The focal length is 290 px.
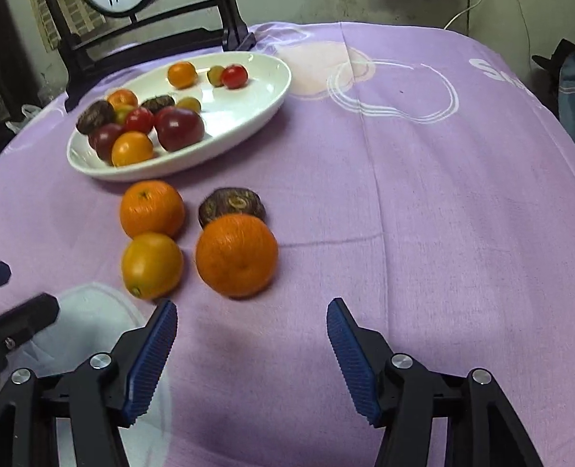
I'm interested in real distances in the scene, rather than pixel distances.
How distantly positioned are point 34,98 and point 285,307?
1.745m

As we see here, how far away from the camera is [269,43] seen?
0.410 metres

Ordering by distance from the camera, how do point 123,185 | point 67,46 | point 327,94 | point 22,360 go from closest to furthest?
1. point 22,360
2. point 123,185
3. point 327,94
4. point 67,46

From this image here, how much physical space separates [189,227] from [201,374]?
103 millimetres

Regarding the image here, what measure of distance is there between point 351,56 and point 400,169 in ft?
0.716

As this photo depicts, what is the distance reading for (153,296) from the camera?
0.151m

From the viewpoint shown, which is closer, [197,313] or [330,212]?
[197,313]

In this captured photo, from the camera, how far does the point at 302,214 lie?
0.194m

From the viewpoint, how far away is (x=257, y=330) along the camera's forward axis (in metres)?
0.150

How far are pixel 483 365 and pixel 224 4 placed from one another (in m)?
0.482

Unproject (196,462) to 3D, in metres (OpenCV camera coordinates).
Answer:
(-0.040, 0.113, 0.106)

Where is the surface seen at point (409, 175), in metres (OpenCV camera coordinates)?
(0.091, -0.042, 0.201)

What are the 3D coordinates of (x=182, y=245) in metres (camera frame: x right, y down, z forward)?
(-0.070, 0.009, 0.188)

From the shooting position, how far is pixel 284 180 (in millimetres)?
216

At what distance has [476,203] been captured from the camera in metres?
0.177

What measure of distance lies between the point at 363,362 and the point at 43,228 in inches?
11.76

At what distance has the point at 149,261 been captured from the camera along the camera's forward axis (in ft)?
0.481

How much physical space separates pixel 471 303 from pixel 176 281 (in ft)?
0.558

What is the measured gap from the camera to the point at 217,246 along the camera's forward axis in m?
0.140

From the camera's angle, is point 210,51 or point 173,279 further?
point 210,51

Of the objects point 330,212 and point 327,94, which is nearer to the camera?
point 330,212

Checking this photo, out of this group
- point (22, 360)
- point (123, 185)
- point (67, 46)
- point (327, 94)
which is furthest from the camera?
point (67, 46)

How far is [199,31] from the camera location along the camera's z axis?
0.371 metres
